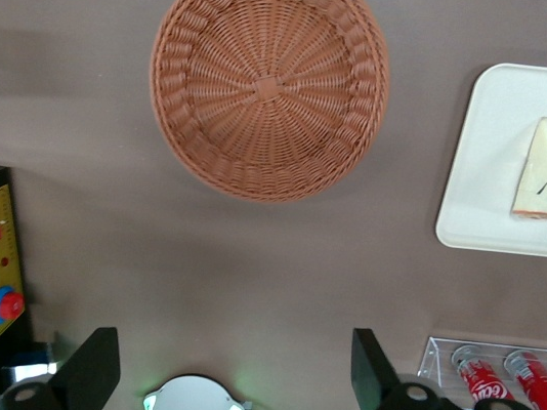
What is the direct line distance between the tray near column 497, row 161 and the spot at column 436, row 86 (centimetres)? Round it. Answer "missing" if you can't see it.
14
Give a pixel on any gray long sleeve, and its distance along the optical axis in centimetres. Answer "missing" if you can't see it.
missing
